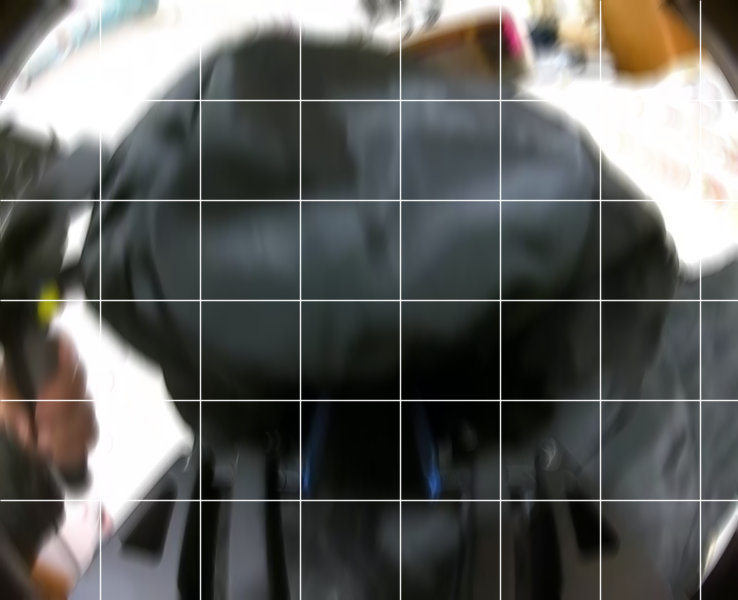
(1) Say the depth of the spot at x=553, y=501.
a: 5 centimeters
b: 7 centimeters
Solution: a
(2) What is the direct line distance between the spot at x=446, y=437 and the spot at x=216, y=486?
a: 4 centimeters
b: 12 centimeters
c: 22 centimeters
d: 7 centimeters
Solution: d
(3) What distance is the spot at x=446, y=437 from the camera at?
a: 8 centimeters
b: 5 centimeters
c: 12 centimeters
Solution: a
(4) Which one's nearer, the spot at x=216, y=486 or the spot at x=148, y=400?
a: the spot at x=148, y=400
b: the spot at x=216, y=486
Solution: b
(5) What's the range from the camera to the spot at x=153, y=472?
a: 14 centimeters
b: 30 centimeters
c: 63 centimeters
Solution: b
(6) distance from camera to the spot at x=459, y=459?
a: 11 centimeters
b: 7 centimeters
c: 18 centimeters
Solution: b
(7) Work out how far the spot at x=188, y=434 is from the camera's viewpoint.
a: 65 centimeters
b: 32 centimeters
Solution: b
